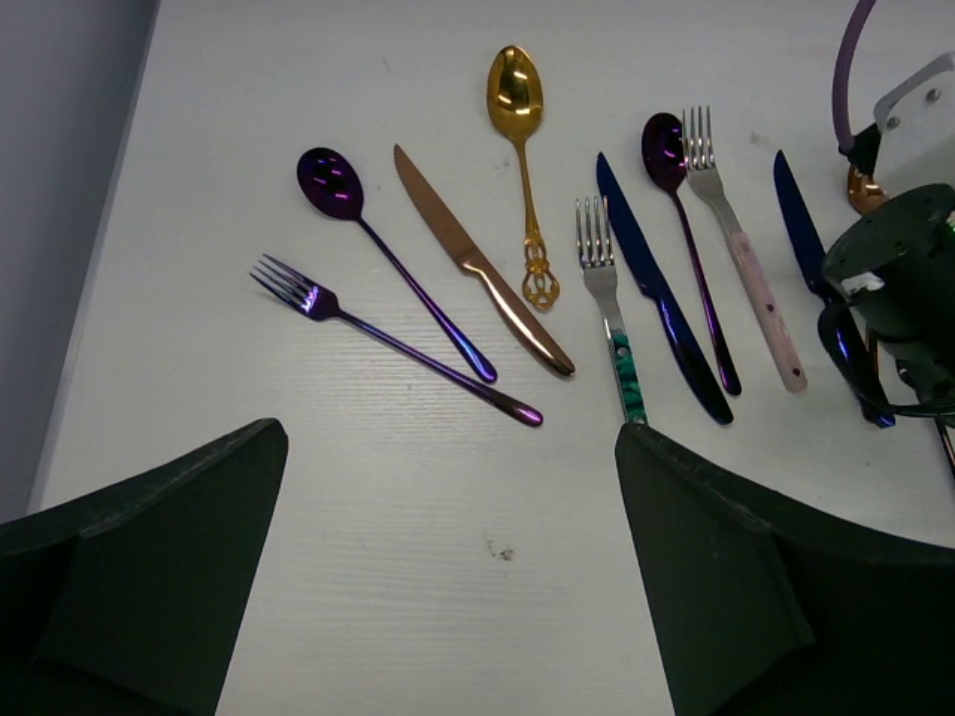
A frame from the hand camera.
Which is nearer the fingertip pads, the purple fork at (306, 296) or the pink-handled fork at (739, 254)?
the purple fork

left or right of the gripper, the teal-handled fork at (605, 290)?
right

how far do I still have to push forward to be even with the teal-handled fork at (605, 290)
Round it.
21 centimeters

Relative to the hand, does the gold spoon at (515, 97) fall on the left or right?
right

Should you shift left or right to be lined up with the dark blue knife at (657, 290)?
right

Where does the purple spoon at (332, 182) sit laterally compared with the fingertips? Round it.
9 centimeters left

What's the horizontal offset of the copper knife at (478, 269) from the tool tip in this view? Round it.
1 centimeter right

